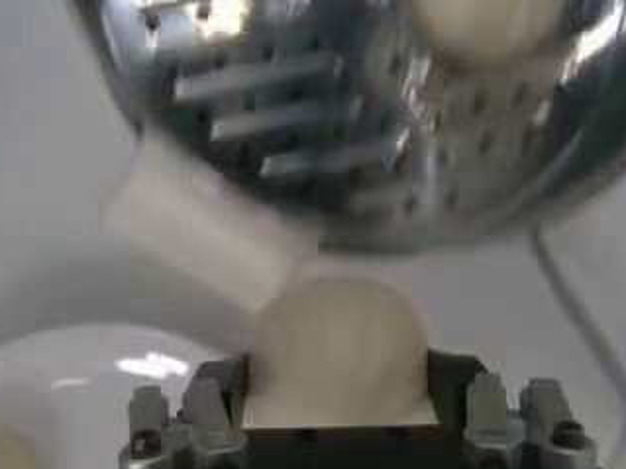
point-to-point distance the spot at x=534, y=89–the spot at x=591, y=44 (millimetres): 33
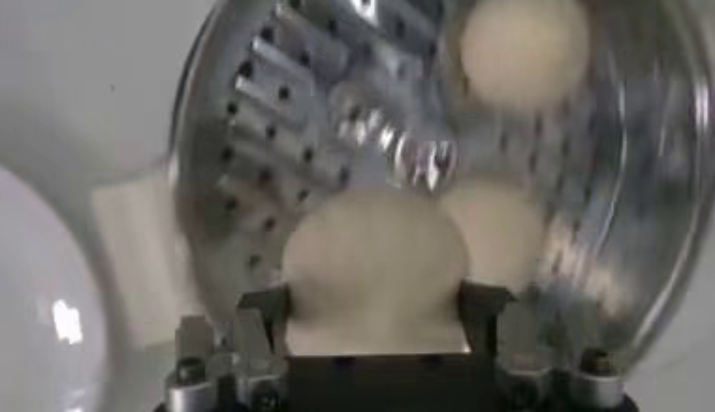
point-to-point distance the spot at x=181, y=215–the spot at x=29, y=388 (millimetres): 280
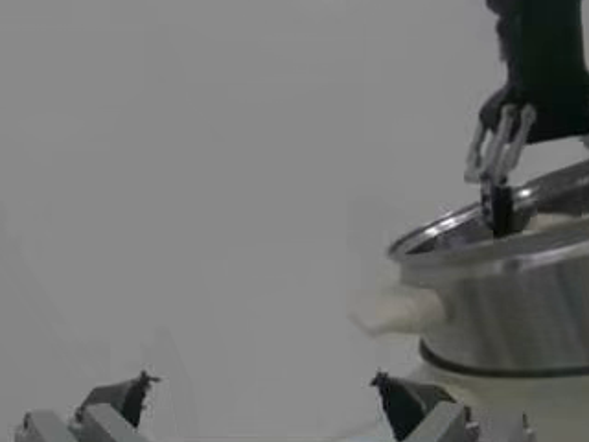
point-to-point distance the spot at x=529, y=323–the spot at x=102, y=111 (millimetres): 493
